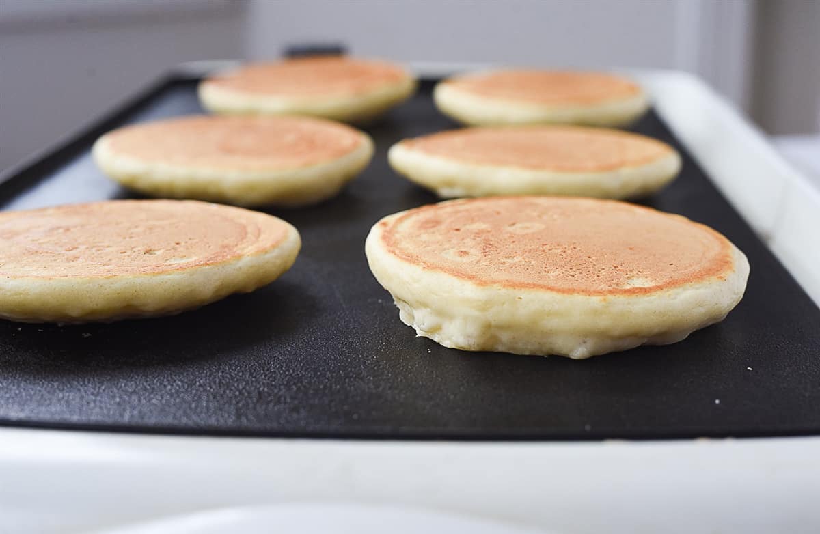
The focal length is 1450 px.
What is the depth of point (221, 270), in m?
0.412
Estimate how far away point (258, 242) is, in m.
0.433
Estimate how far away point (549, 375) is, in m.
0.380
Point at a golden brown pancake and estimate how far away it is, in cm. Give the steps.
Location: (553, 275)
Edges: (369, 262), (743, 282)
Apparent size = sqrt((743 - 369)^2 + (282 - 262)^2) = 375 px
True size ≈ 10.3 cm
Depth = focal length * true size / apparent size = 1450 * 10.3 / 375 = 39.8 cm
